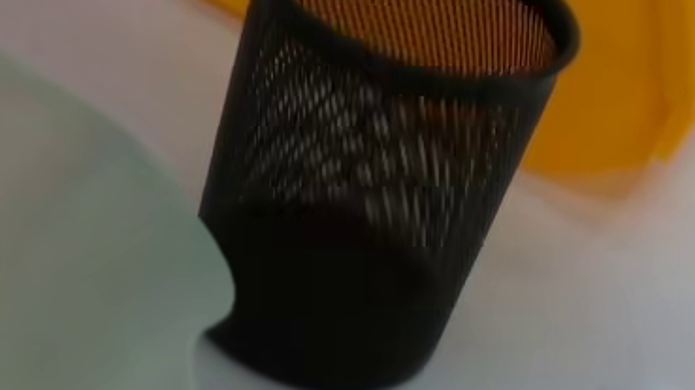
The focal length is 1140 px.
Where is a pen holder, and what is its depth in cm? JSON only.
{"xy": [398, 97], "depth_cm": 25.4}
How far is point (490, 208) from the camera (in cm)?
29.9
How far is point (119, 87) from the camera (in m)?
0.407
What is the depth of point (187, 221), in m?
0.268
